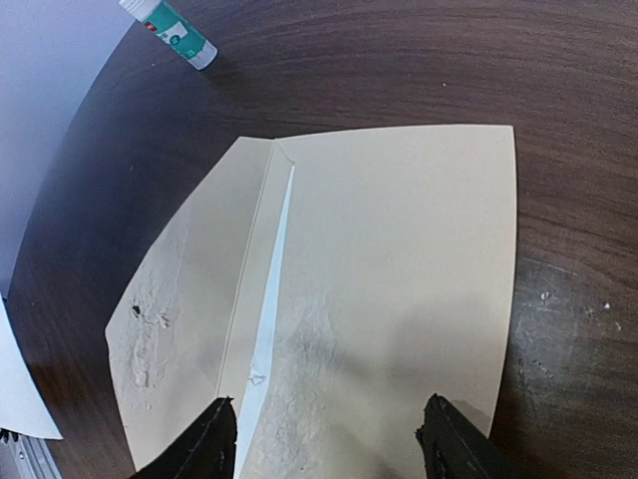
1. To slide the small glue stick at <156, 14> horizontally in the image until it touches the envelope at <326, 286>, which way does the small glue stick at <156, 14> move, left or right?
Right.
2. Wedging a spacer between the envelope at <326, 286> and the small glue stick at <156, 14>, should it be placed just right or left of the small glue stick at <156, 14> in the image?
Right.
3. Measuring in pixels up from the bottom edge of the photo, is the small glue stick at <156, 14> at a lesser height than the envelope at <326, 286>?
No.
